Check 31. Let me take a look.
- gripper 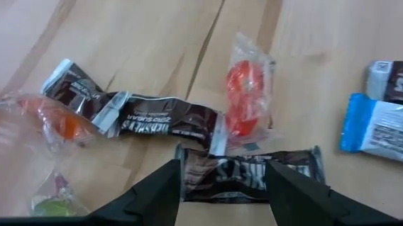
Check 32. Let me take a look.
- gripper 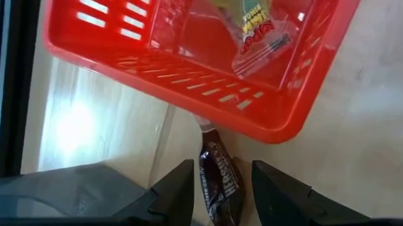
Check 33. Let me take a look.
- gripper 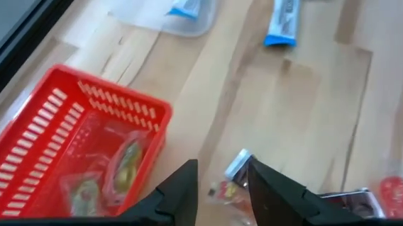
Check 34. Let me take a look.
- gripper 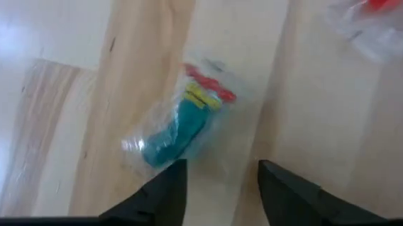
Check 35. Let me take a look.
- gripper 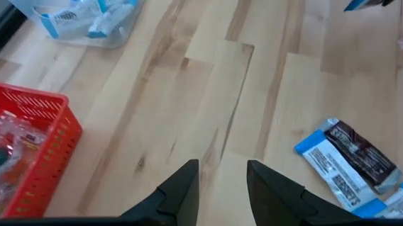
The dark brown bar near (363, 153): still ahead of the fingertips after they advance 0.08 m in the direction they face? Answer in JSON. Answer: {"answer": true}
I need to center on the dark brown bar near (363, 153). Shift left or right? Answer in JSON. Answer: {"answer": "right"}
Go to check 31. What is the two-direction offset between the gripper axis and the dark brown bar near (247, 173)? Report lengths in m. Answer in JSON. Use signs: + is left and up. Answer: {"left_m": -0.013, "up_m": -0.007}
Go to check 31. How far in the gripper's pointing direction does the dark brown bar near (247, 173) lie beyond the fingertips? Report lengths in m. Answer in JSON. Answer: {"answer_m": 0.008}
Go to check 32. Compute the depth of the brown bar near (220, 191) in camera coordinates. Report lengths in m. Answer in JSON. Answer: {"answer_m": 0.121}
